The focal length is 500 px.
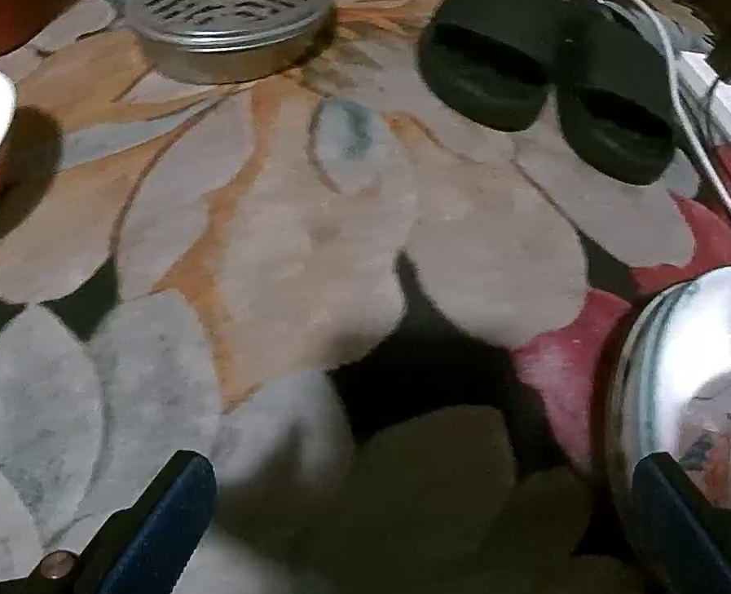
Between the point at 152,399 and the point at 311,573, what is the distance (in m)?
0.099

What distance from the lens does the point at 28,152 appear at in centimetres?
24.4

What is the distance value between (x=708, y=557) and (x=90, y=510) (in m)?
0.215

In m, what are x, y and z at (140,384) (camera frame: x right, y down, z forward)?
(-0.100, 0.037, 0.204)

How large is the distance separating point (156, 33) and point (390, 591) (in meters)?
0.317

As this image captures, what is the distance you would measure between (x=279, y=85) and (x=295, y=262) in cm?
12.7

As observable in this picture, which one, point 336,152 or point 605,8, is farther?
point 605,8

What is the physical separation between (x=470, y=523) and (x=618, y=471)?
0.070 meters

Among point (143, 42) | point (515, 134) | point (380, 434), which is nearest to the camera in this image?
point (380, 434)

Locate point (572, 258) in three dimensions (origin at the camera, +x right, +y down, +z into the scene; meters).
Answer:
(0.119, -0.023, 0.272)

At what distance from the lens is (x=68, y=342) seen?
0.205m

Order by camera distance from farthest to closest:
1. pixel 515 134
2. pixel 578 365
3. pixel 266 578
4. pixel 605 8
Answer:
1. pixel 605 8
2. pixel 515 134
3. pixel 578 365
4. pixel 266 578

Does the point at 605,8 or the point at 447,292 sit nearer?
the point at 447,292

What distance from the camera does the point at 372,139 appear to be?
28.4 cm

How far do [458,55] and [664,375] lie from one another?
0.252 metres

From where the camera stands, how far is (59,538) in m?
0.168

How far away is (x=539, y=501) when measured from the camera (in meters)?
0.209

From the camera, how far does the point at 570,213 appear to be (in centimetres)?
28.7

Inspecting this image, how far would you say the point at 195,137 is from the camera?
10.42 inches

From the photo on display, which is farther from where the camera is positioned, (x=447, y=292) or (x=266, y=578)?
(x=447, y=292)

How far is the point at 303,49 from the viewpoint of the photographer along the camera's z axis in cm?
29.7

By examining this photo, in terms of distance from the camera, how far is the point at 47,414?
0.623 feet

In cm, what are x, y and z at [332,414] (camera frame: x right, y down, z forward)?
(-1.5, 5.0, 21.3)
